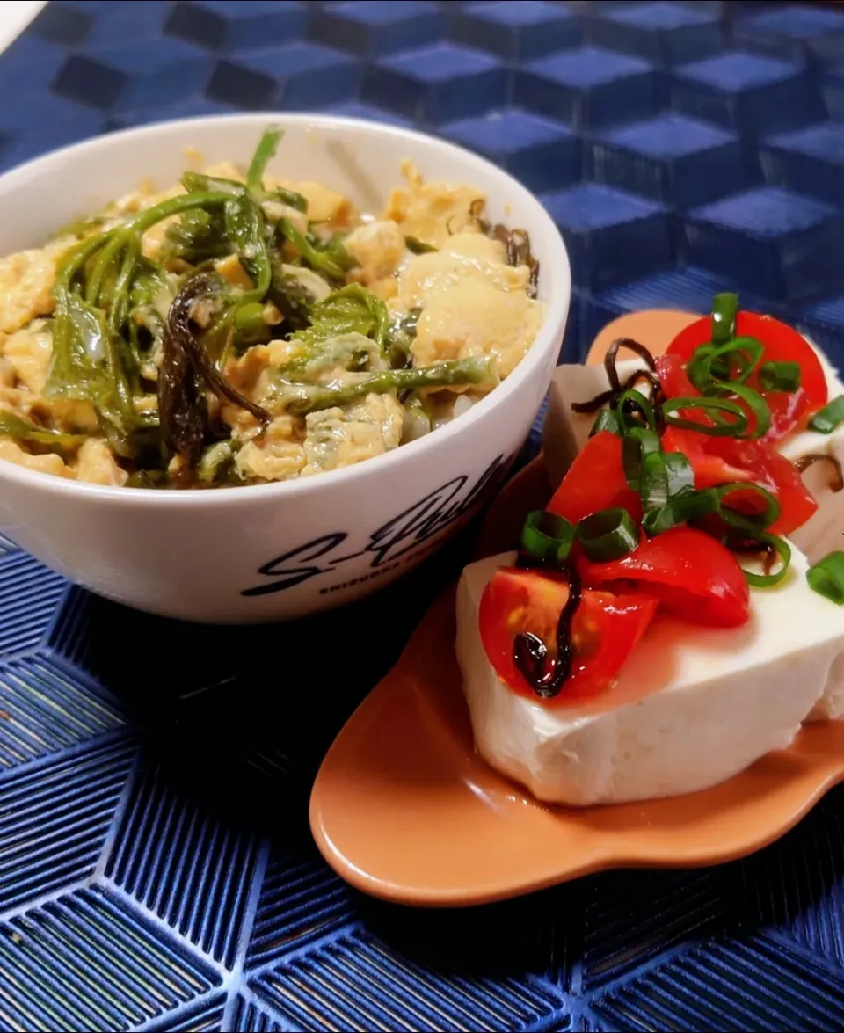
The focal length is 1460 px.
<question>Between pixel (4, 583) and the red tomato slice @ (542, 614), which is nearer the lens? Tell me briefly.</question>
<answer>The red tomato slice @ (542, 614) is closer to the camera.</answer>
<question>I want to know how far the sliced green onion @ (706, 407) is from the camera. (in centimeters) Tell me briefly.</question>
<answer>The camera is 29.3 centimeters from the sliced green onion @ (706, 407).</answer>
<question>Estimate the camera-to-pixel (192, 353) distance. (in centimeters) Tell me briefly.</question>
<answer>Looks like 27.4 centimeters.</answer>
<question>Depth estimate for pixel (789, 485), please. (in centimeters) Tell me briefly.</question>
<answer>About 29.2 centimeters from the camera.</answer>
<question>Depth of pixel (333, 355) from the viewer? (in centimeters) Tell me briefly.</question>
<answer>About 28.1 centimeters.</answer>
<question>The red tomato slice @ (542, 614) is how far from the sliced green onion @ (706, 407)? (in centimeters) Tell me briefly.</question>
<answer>Around 5.9 centimeters.</answer>
